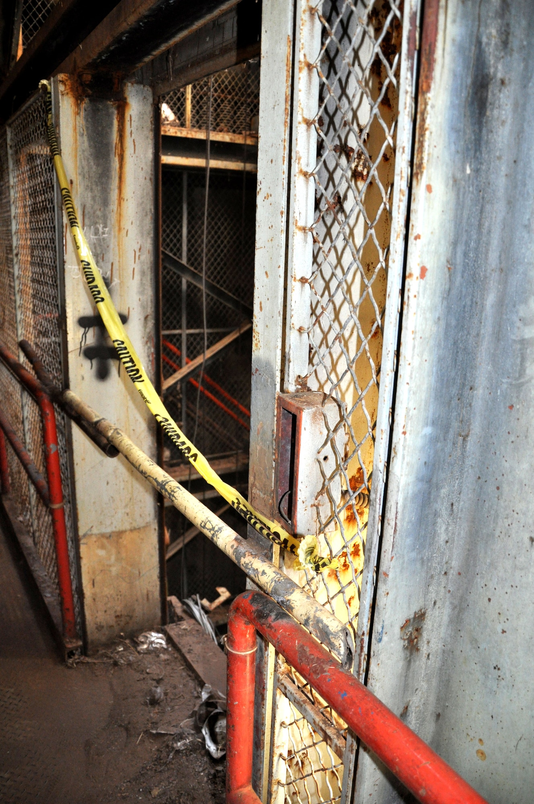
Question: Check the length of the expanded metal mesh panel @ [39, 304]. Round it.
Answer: 8 feet.

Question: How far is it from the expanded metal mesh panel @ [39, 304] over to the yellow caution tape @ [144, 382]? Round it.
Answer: 4 feet.

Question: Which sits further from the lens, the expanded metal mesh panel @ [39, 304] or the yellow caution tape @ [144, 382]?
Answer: The expanded metal mesh panel.

